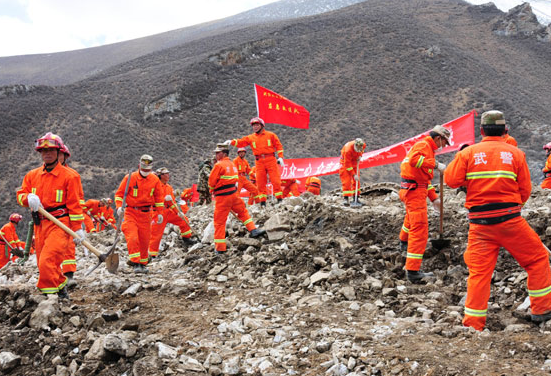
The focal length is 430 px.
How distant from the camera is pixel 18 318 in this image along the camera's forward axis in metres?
4.36

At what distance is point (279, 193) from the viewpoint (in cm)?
1010

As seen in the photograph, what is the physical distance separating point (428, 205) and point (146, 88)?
126ft

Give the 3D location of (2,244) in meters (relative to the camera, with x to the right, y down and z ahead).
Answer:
(-7.42, 1.54, 11.85)

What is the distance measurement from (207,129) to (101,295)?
104 ft

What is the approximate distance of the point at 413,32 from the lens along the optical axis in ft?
153

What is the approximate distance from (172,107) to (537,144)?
2929 cm

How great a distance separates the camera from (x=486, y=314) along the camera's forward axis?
4.10 m

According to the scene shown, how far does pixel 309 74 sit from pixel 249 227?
37.2m

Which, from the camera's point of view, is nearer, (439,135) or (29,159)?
(439,135)

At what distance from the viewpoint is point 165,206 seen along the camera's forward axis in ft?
26.9

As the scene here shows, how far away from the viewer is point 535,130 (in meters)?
31.2

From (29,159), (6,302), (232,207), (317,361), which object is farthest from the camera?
(29,159)

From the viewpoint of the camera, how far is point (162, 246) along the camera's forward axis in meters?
9.61

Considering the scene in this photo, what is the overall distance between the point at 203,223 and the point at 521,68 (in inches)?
1727

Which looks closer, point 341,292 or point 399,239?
point 341,292

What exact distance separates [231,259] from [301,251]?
3.98 feet

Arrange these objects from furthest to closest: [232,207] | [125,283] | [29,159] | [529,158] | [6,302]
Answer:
1. [29,159]
2. [529,158]
3. [232,207]
4. [125,283]
5. [6,302]

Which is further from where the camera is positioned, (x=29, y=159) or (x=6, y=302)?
(x=29, y=159)

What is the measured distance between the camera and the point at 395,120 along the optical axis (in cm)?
3503

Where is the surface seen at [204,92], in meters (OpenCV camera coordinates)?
(-6.70, -9.02, 40.74)

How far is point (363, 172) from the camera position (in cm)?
2876

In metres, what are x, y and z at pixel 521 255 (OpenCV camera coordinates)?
(2.18, 0.60, 3.76)
